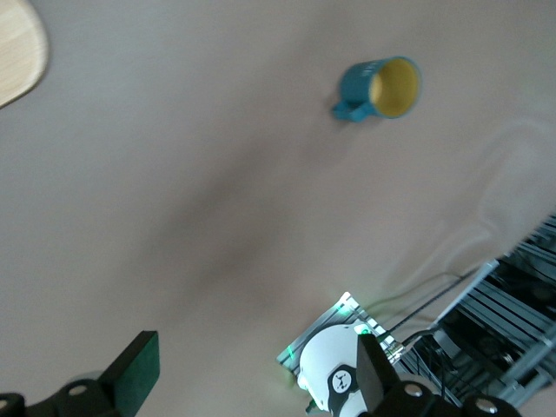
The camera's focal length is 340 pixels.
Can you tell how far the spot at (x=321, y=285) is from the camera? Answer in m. 0.645
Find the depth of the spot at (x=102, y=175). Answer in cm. 46.2
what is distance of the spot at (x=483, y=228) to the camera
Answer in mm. 739
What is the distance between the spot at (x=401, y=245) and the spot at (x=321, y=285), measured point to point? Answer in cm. 18.4
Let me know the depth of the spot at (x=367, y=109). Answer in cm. 46.8
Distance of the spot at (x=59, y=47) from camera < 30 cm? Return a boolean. false
